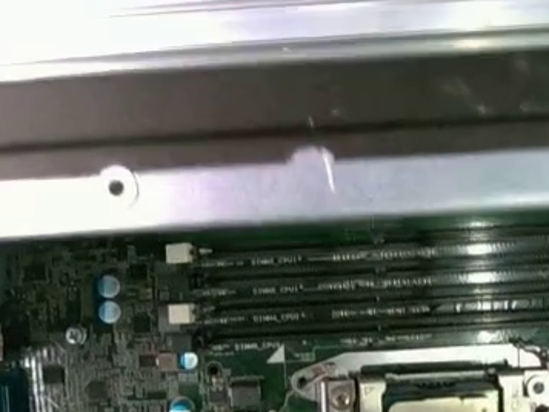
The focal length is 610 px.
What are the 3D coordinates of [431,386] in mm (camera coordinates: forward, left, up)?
(219, -56, -65)

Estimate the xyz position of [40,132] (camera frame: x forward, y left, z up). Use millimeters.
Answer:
(71, 28, 9)

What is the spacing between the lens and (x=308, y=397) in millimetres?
220

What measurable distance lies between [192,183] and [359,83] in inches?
0.88

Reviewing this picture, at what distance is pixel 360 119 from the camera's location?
0.237ft

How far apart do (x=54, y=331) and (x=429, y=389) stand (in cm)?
13.8

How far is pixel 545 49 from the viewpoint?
7.4 cm

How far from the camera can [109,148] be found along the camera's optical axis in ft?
0.234

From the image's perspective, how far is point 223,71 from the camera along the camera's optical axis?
72 mm

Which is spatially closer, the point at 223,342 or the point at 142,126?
the point at 142,126

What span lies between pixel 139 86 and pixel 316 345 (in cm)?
16.6

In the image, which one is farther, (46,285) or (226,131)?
(46,285)

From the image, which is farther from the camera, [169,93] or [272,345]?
[272,345]

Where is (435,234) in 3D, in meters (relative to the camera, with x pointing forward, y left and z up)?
(0.224, -0.058, -0.011)

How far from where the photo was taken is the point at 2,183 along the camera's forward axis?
0.231 feet

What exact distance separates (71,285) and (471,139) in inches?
7.04

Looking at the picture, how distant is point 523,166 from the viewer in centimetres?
7.4

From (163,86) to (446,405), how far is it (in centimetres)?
18.2

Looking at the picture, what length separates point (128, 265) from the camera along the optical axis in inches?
8.67

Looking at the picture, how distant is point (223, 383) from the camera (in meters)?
0.219

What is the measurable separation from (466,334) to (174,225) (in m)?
0.177
